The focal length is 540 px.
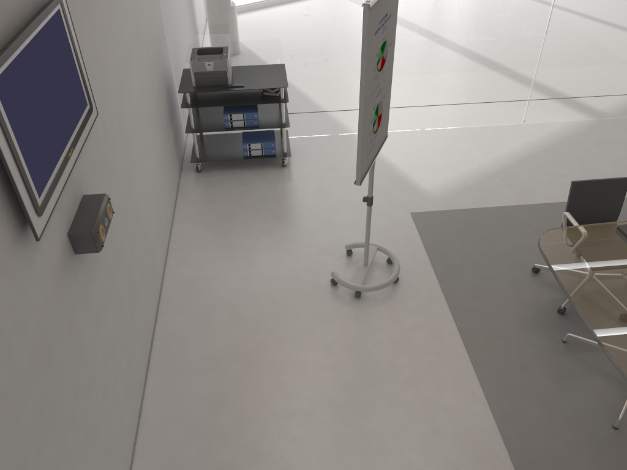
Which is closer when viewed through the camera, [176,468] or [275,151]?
[176,468]

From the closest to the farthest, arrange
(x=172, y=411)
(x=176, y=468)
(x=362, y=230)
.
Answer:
(x=176, y=468) → (x=172, y=411) → (x=362, y=230)

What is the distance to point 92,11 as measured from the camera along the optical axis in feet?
9.58

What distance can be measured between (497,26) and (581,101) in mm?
1428

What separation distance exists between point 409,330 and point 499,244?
126cm

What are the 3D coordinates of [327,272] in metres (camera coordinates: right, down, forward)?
(0.11, 0.29, 4.22)

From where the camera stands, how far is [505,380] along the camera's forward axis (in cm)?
341

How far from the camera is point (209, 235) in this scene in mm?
4600

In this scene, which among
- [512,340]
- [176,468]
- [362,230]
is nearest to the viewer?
[176,468]

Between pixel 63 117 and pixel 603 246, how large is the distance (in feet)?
10.0

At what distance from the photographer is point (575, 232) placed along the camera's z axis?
342 centimetres

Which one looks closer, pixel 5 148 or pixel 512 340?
pixel 5 148

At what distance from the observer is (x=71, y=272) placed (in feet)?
7.73

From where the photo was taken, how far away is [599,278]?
10.1 ft

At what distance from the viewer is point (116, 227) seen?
10.0ft

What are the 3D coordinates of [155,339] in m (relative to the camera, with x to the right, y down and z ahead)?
(-1.08, 0.72, 3.72)

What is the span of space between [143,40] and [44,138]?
2394 mm

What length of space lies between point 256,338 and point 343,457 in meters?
1.03

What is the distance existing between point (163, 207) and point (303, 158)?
66.9 inches

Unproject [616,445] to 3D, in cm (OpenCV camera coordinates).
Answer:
(171, 119, 306)

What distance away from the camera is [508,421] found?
3.19 m

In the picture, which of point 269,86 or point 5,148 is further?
point 269,86

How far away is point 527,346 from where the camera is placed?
11.9 ft
